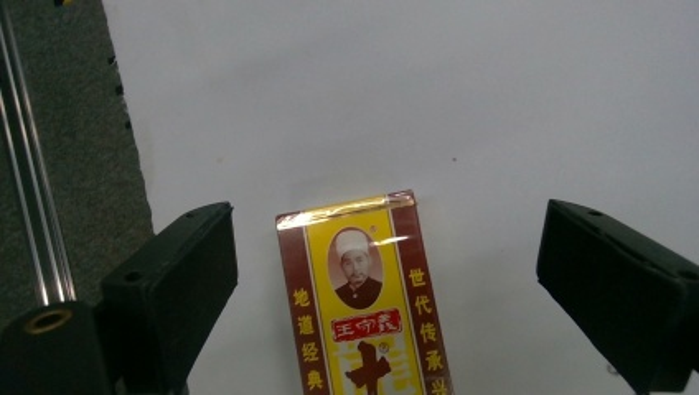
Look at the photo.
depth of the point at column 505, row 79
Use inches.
6.8 in
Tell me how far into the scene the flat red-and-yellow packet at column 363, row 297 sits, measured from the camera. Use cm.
14.2 cm
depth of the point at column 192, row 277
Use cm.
7.5 cm
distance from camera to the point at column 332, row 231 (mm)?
147 mm
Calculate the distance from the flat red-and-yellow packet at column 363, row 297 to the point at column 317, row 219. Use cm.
3.6 cm
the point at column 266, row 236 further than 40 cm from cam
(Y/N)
N
